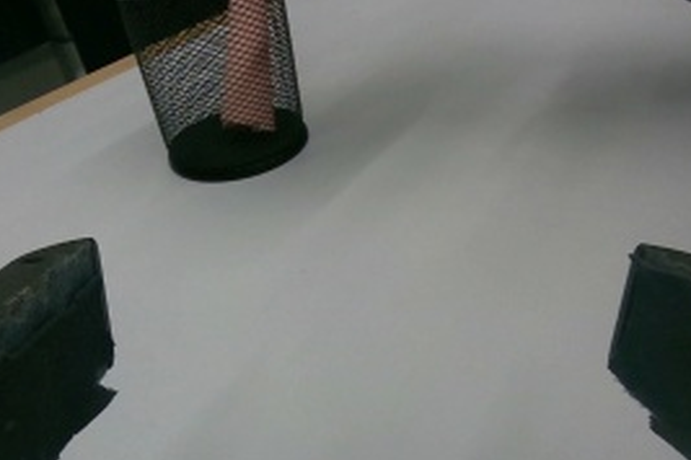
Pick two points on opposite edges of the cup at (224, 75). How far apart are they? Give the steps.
Physical span ≈ 7.8 cm
Edges: (144, 82), (294, 69)
Span in the image = √((294 − 144)² + (82 − 69)²) = 151 px
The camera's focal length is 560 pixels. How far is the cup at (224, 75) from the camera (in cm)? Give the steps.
Depth = focal length × physical span ÷ span in the image = 560 × 7.8 ÷ 151 = 28.9 cm
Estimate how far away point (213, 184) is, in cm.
30.8
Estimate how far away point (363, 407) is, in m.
0.178
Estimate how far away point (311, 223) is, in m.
0.264
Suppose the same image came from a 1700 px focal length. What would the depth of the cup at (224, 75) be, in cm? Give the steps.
Depth = focal length × physical span ÷ span in the image = 1700 × 7.8 ÷ 151 = 87.8 cm
